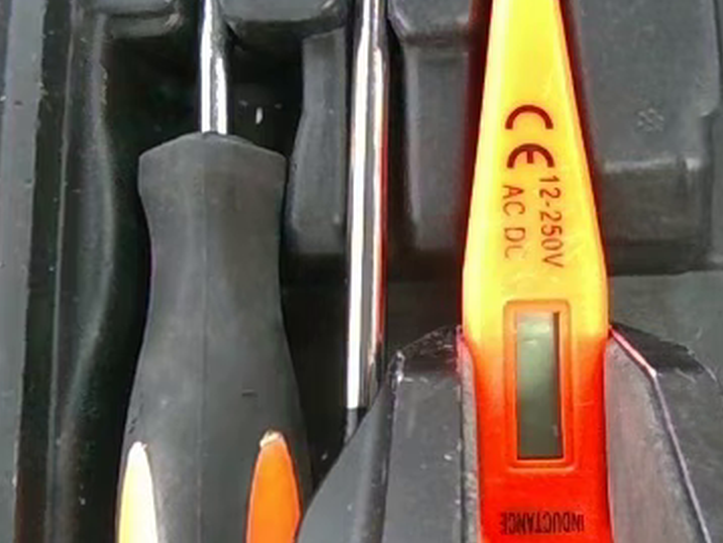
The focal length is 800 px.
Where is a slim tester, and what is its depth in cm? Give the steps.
Position in the image: (536, 330)
Edge pixels: (464, 301), (607, 297)
Apparent size = √((607 - 464)² + (301 - 297)²) = 143 px
Actual size ≈ 1.7 cm
Depth = focal length · actual size / apparent size = 800 · 1.7 / 143 = 9.5 cm
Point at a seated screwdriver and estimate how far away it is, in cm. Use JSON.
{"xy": [209, 493], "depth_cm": 9.3}
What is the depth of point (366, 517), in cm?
6.6
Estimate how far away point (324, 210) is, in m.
0.106
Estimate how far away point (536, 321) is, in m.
0.094
